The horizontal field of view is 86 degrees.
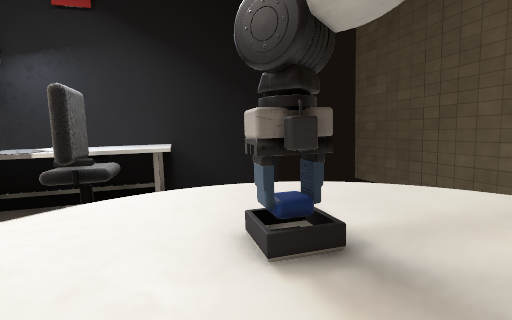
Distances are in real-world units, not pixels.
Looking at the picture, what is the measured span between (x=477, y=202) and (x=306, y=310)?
1.480 ft

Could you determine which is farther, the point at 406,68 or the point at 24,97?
the point at 406,68

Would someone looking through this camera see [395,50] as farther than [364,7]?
Yes

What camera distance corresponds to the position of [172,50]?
3770 millimetres

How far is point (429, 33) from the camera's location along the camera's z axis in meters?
3.394

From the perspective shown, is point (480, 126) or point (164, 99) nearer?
point (480, 126)

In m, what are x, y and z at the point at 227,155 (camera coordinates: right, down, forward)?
(-0.424, -0.067, 4.119)

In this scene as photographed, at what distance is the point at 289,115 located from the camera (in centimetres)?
30.7

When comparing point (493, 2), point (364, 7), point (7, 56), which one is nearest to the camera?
point (364, 7)

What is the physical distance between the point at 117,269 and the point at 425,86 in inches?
160.19

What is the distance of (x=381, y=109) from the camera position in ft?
13.944

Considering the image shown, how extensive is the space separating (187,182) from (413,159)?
3140mm

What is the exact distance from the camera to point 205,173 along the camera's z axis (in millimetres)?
4052

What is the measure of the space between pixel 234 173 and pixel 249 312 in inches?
156.56

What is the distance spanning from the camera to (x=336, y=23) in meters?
0.297

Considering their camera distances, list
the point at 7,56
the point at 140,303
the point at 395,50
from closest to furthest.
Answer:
the point at 140,303, the point at 7,56, the point at 395,50

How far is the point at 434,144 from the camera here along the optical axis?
341.7cm

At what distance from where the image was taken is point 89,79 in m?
3.525

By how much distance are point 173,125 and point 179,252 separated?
3745 millimetres

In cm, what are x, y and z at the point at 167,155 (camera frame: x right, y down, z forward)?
(-124.0, -6.3, 387.8)

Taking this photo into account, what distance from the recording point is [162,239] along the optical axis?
36.3cm

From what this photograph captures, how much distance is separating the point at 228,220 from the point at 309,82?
0.242 metres

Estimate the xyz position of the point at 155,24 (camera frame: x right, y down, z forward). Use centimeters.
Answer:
(-133.7, -180.2, 368.1)
